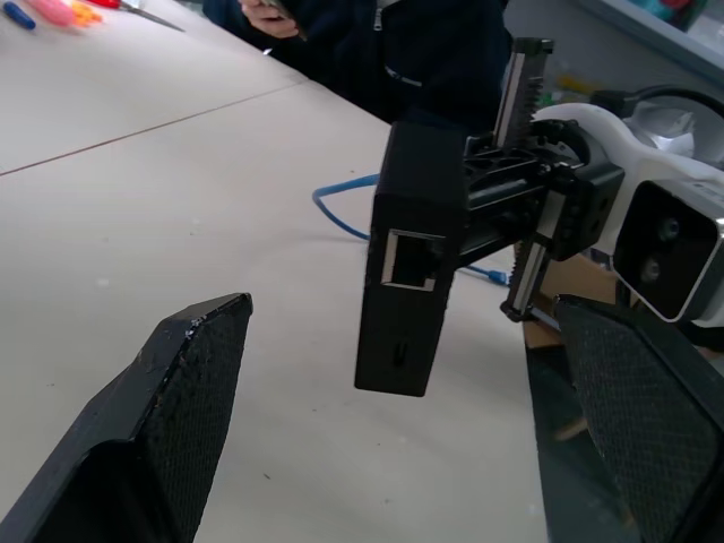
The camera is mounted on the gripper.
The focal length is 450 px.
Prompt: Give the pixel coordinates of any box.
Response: <413, 260>

